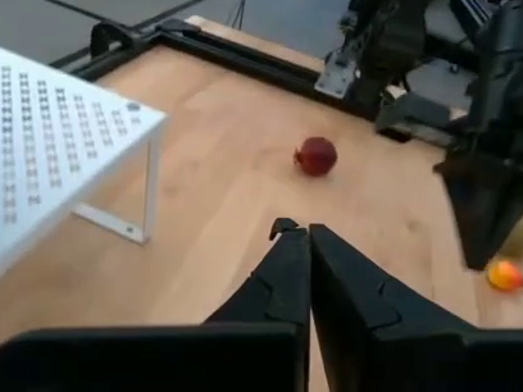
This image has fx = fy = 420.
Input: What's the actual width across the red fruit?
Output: 4.9 cm
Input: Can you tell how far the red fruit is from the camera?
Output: 50.8 cm
